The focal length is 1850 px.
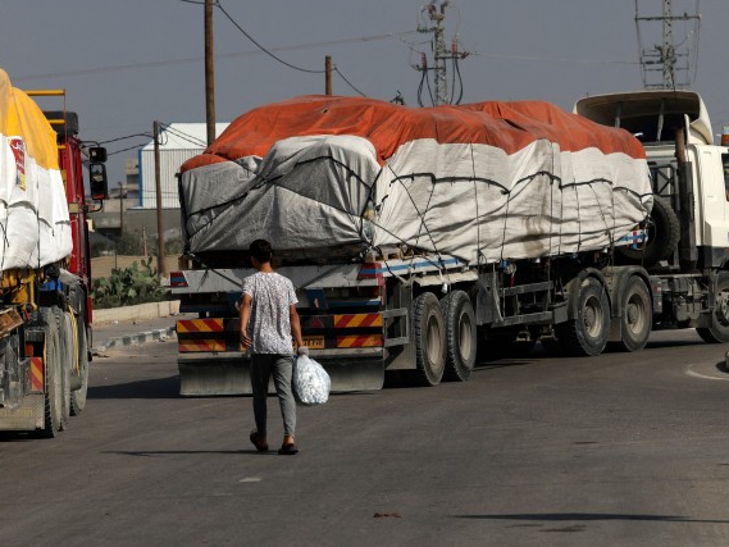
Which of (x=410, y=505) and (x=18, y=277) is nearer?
(x=410, y=505)

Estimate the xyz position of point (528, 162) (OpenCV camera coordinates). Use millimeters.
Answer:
(2143, -1458, 24171)

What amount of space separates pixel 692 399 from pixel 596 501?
7785 mm

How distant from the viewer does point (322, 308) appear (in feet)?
66.7

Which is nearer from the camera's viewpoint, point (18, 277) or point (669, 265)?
point (18, 277)

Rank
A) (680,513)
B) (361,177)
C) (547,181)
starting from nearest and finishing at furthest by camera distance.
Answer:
(680,513) → (361,177) → (547,181)

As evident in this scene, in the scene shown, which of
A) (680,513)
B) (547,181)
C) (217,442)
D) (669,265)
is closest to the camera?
(680,513)

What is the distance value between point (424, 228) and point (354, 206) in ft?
5.61

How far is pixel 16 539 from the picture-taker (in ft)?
34.1

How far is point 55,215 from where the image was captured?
18.3m

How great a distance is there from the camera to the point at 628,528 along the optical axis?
1011 centimetres

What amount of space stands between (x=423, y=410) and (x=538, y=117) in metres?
8.12

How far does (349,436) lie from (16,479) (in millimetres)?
3366

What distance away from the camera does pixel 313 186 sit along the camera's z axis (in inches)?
793

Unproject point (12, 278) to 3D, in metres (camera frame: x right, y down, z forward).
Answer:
(-3.01, 0.05, 15.71)

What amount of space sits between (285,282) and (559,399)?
531cm

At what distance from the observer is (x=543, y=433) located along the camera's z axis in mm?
15726

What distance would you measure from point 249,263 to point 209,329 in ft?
2.87

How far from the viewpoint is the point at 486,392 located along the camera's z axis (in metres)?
20.6

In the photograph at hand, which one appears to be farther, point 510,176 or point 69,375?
point 510,176

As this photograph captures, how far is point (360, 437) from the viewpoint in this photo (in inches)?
620

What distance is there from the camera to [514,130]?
79.7 feet

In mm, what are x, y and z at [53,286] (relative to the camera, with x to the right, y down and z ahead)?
(-3114, 130, 18397)
